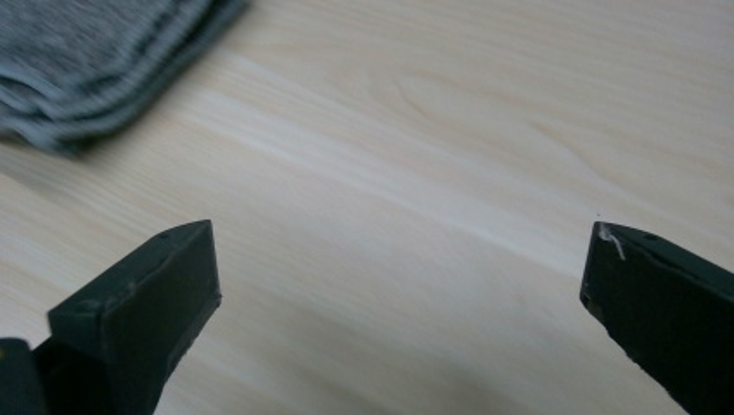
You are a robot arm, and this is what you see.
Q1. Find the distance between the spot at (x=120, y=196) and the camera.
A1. 14.7 cm

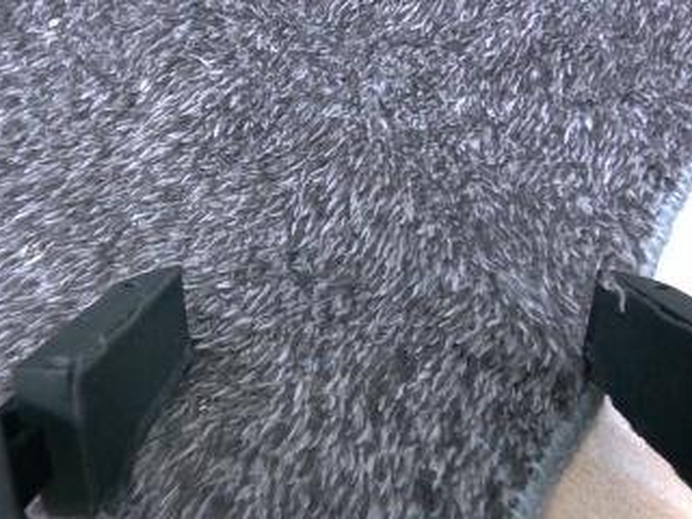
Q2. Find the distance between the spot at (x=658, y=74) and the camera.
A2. 13.3 cm

